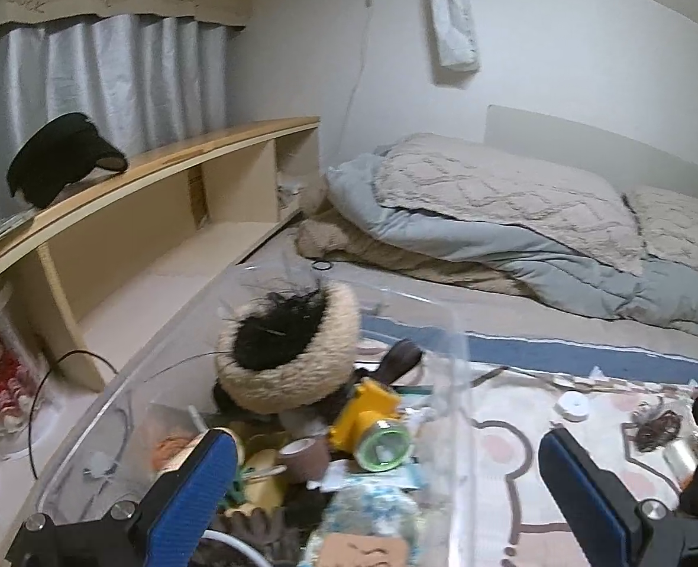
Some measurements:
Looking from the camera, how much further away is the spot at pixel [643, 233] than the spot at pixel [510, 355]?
0.162 metres.
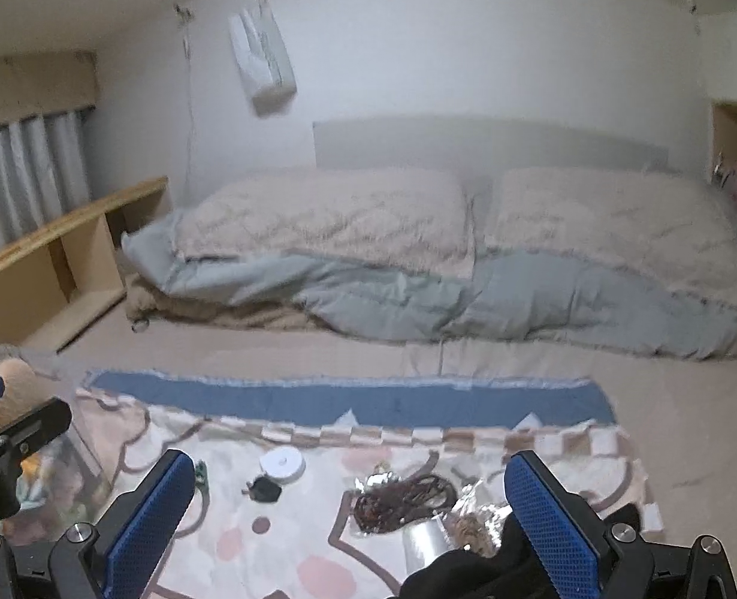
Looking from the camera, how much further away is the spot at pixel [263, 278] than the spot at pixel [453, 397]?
0.215 metres.
